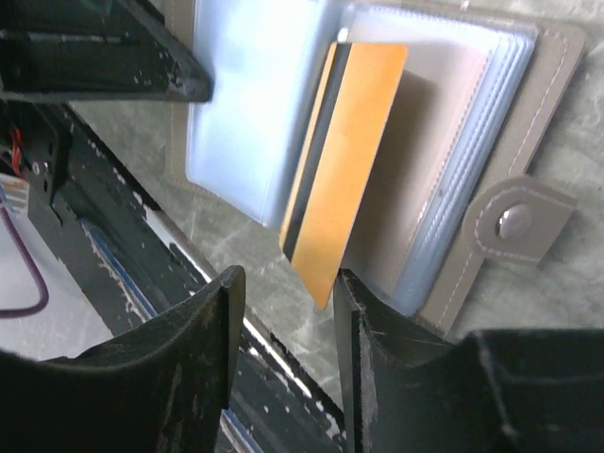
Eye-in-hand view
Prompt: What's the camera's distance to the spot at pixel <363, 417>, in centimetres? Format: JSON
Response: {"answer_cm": 8.3}

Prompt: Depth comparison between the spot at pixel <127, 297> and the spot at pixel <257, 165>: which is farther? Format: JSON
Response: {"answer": "spot at pixel <127, 297>"}

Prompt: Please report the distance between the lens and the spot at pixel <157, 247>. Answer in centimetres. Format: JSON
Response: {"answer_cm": 26.2}

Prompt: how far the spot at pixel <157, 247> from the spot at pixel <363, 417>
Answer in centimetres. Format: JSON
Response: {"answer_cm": 20.9}

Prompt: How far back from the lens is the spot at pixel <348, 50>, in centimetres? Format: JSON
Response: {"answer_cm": 13.7}

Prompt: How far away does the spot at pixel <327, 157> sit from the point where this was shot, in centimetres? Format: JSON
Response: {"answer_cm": 14.7}

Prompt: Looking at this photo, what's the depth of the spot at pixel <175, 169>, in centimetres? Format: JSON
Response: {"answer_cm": 22.4}

